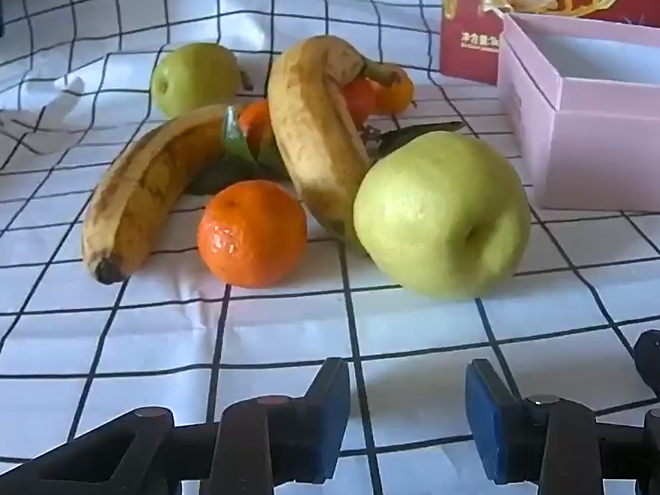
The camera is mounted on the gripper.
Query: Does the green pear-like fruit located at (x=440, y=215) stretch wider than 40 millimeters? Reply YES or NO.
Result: YES
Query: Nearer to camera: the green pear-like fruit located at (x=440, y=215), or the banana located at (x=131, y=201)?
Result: The green pear-like fruit is closer to the camera.
